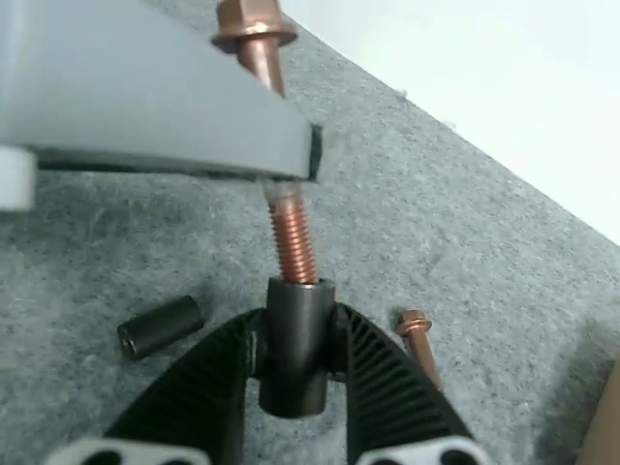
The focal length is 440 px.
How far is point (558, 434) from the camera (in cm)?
23.9
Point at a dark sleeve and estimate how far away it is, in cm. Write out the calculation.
Pixel: (159, 326)
Endpoints: (151, 310), (169, 344)
Size in pixels = √((169 - 151)² + (344 - 310)²) = 38 px
Physical size ≈ 1.7 cm
Distance = focal length × physical size / size in pixels = 440 × 1.7 / 38 = 19.7 cm
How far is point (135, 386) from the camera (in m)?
0.185
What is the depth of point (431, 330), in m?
0.260
